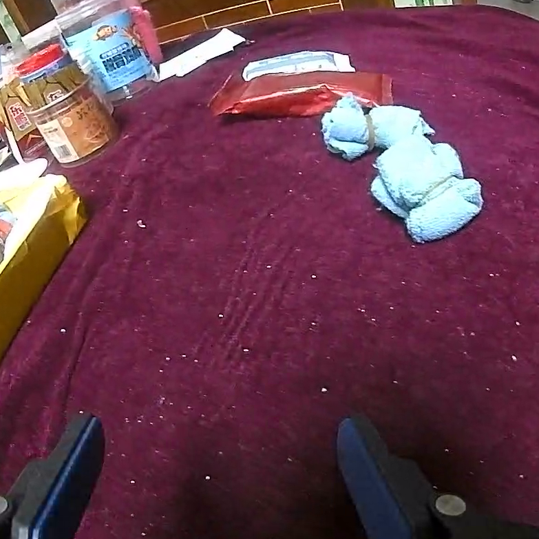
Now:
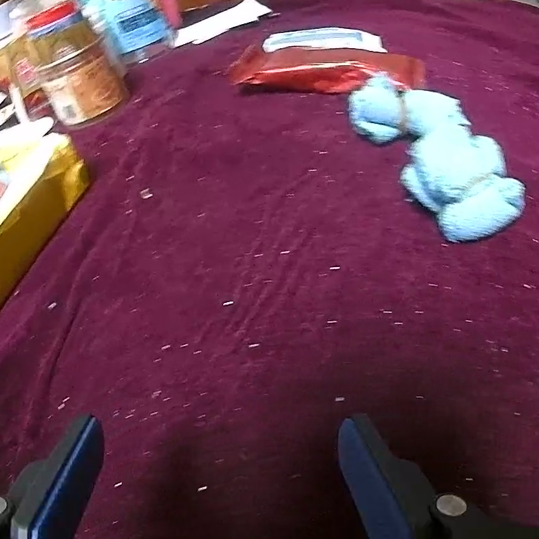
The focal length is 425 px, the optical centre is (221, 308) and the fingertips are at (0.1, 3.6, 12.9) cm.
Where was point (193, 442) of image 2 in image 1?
[196, 439]
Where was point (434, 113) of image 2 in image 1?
[399, 126]
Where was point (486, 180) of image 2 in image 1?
[445, 182]
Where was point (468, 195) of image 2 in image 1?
[429, 198]
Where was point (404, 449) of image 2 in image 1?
[393, 439]
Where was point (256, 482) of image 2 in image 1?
[256, 469]
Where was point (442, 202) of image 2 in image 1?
[407, 208]
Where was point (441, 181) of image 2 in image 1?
[404, 188]
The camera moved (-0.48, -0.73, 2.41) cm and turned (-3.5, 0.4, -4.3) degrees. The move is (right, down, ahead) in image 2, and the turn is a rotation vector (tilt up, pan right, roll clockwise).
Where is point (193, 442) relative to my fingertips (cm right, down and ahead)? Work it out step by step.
Match in image 1: (196, 439)
Lens distortion: small
With the camera's turn undone = (196, 439) rotated by (3.5, -0.4, 4.3) degrees = (185, 409)
Disparity in y = 409 - 442 = -33 px
Pixels from centre = 409 - 308 = 101 px
Depth = (focal length * move down - pixels from centre * move ahead) / disparity = (425 * (-0.73) - 101 * 2.41) / (-33) = (-310.25 - 243.41) / (-33) = -553.66 / (-33) = 16.8 cm
Right of the camera ≈ -1.2 cm
Down from the camera ≈ 5.5 cm
Offset = (right, down, depth) - fingertips = (-1.2, 5.5, 16.8) - (0.1, 3.6, 12.9) = (-1.3, 1.9, 3.9) cm
Would the fingertips close on that exact spot? no
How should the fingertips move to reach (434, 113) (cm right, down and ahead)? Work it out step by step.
Match in image 1: (399, 126)
Lens distortion: too large to triangulate
Depth ≈ 22.8 cm
Right of the camera ≈ 13.7 cm
Down from the camera ≈ -12.6 cm
Offset = (right, down, depth) - fingertips = (13.7, -12.6, 22.8) - (0.1, 3.6, 12.9) = (13.6, -16.2, 9.9) cm
Would the fingertips close on that exact spot? no
